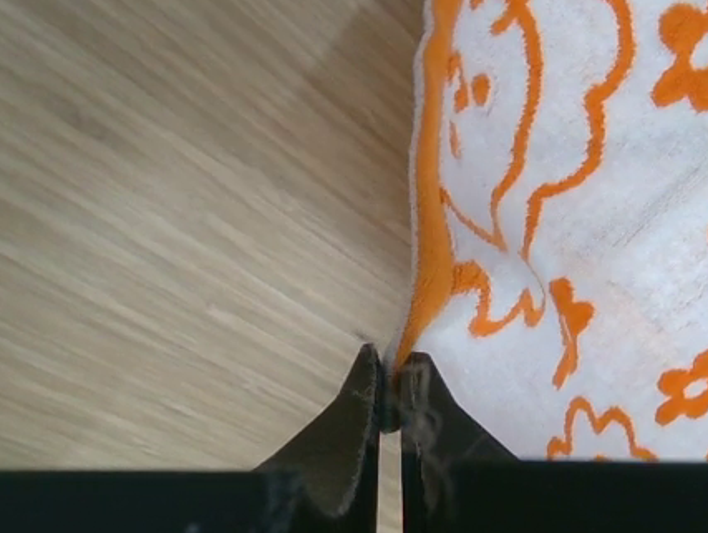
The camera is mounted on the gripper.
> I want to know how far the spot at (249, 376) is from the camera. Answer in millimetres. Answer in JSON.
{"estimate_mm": 268}
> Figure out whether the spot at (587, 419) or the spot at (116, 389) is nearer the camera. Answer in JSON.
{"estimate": "spot at (116, 389)"}
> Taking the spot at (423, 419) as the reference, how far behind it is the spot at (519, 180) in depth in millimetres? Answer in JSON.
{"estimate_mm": 157}
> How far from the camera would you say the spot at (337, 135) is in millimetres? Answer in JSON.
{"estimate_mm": 232}
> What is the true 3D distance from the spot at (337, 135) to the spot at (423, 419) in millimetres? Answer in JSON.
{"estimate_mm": 151}
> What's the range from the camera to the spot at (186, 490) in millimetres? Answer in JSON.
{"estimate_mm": 34}
